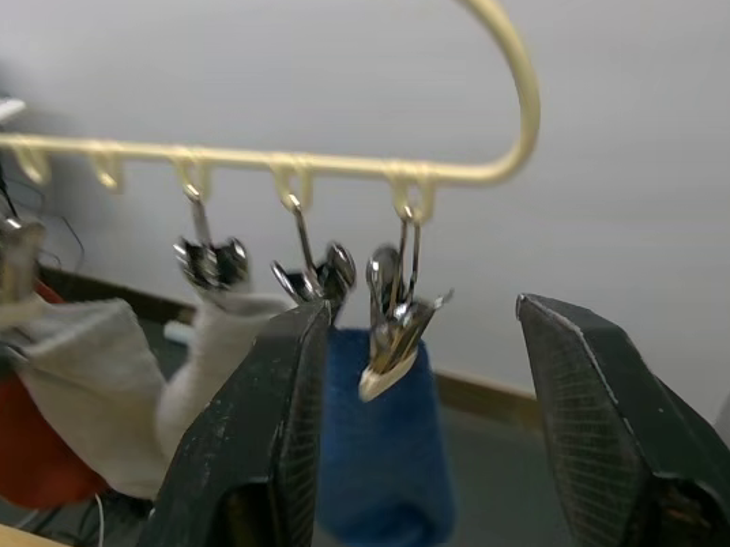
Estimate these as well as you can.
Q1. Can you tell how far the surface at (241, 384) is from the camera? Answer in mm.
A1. Around 73 millimetres.

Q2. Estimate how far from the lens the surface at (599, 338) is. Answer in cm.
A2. Around 7.8 centimetres.

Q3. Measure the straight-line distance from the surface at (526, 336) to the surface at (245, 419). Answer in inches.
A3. Around 2.4 inches.

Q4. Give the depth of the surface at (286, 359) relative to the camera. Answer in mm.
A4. Around 76 millimetres.

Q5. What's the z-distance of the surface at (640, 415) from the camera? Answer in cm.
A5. Around 6.5 centimetres.

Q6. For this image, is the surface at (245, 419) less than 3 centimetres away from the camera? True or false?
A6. False.

